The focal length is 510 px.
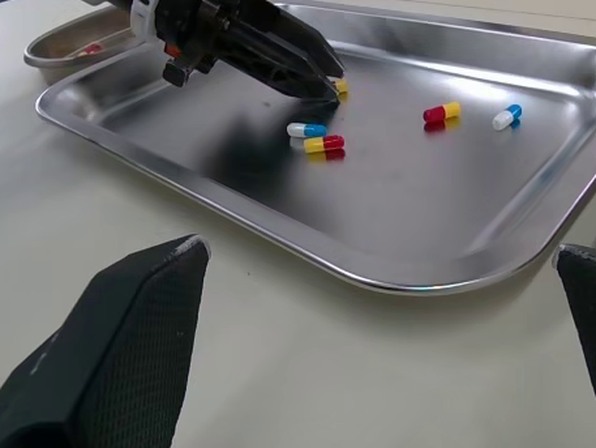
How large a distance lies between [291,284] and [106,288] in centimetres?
11.3

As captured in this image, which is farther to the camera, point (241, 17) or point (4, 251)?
point (241, 17)

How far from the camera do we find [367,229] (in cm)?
20.3

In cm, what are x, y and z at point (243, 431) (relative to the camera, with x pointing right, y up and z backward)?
(-1.5, -5.8, -14.3)

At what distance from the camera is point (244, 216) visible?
0.622 ft

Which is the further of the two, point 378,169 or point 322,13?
point 322,13

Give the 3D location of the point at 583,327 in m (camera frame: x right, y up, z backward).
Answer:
(0.053, -0.019, -0.090)

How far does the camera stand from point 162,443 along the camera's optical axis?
7.9 cm

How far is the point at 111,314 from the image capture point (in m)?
0.069

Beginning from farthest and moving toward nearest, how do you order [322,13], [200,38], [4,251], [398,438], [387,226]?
[322,13], [200,38], [4,251], [387,226], [398,438]

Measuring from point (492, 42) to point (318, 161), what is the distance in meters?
0.134

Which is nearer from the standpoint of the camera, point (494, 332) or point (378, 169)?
point (494, 332)

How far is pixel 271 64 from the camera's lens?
279mm

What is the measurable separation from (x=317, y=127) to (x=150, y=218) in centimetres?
9.7

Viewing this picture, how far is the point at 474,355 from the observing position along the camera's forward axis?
0.480 ft

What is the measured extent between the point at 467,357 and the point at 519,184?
0.095m

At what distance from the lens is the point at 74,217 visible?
0.247 meters

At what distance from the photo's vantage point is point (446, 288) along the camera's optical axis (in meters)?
0.148

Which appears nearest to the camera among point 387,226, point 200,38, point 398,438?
point 398,438

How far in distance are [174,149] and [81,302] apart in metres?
0.220

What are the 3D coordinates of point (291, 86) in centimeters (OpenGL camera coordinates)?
(-0.4, 7.8, -28.9)

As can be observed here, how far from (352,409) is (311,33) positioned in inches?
9.05

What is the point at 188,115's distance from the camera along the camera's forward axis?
0.318 m
